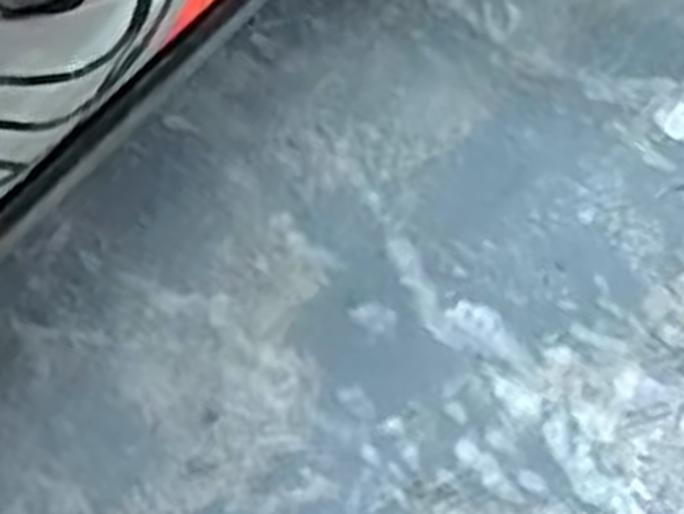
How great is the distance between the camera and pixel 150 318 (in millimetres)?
1271

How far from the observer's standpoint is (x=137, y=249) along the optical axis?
1.344m

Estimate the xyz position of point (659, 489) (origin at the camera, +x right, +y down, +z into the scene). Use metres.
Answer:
(0.294, 0.215, 1.068)

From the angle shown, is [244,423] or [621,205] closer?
[244,423]

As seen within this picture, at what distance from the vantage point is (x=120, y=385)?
121.2 centimetres

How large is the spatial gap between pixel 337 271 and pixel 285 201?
125mm

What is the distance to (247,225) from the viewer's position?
53.16 inches

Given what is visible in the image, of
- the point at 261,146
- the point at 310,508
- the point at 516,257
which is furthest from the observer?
the point at 261,146

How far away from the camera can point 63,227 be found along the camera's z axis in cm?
136.8

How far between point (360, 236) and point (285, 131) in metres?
0.208

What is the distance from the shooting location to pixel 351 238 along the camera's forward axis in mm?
1323

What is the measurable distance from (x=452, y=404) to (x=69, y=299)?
43.4 centimetres

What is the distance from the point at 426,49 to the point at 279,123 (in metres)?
0.226

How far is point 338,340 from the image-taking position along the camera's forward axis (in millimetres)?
1232

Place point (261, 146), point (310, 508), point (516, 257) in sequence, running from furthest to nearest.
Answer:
point (261, 146), point (516, 257), point (310, 508)

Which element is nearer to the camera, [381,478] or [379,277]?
[381,478]

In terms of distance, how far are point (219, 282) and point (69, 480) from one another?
0.899 ft

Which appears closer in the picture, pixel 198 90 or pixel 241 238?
pixel 241 238

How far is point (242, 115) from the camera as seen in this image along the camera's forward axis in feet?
4.859

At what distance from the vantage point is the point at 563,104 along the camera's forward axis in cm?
144.6

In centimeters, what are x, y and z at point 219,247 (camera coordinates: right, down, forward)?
(-13.6, -1.0, 132.9)

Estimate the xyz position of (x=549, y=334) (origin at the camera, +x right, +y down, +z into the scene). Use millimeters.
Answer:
(215, 80, 1207)

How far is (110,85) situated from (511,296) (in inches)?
31.30
